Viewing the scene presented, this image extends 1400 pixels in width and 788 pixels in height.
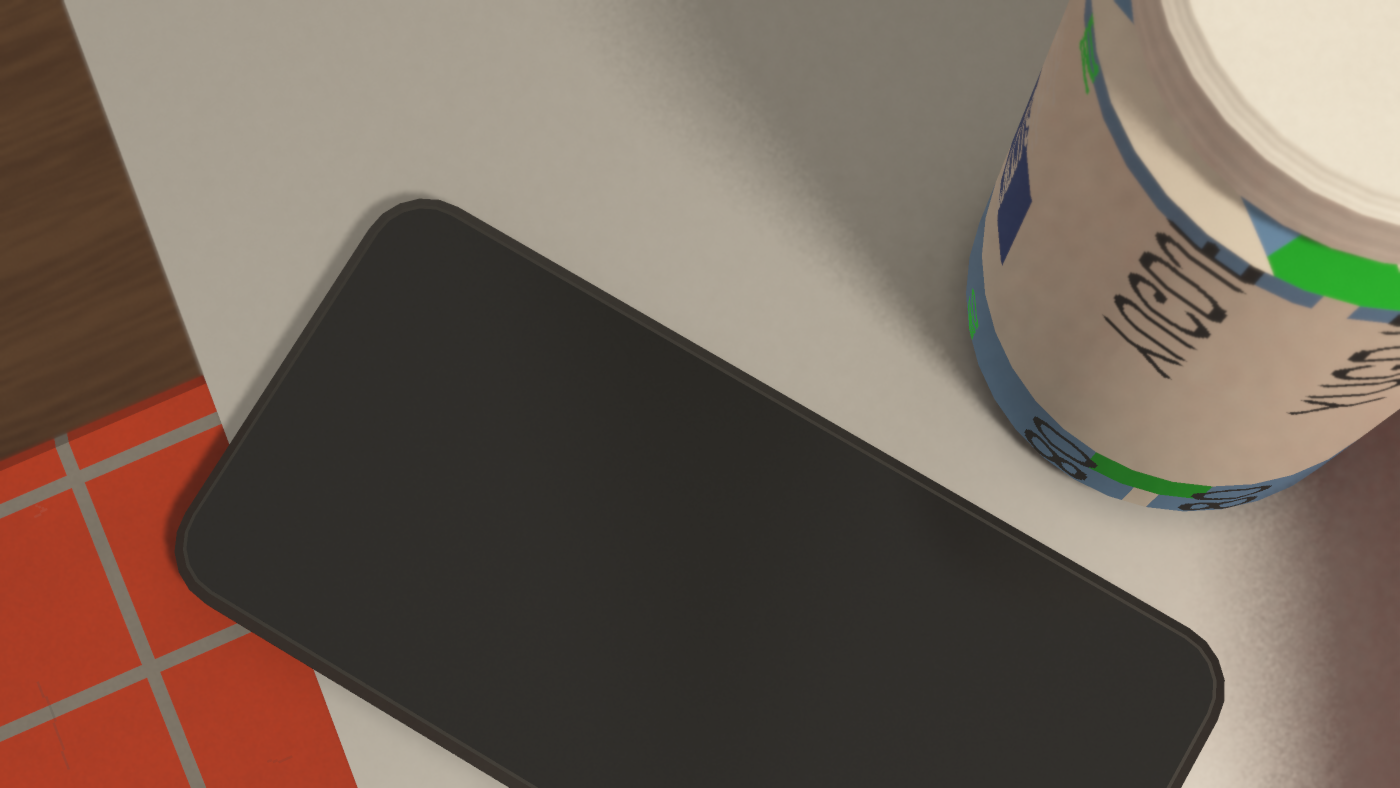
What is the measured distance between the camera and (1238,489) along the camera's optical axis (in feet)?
1.092

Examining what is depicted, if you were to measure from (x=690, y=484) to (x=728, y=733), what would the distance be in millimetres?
36

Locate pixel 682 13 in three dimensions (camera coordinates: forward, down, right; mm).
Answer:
(371, -58, -3)

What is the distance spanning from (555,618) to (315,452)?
0.042m

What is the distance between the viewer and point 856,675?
0.341 meters

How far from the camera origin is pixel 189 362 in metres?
1.002

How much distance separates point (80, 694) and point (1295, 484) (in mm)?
179

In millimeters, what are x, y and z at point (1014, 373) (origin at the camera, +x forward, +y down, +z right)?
(333, -3, 43)

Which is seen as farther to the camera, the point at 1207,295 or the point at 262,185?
the point at 262,185

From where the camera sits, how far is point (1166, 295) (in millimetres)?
261

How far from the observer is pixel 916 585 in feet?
1.129

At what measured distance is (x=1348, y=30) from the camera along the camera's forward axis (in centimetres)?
22.2

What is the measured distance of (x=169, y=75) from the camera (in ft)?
1.211

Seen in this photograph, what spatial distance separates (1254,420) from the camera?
0.289 m

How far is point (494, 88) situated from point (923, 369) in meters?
0.078

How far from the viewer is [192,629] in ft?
1.152

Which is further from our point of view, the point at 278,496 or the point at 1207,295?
the point at 278,496

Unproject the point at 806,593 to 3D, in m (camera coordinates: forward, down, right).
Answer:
(0.344, 0.028, 0.015)

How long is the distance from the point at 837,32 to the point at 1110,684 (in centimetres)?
10.7
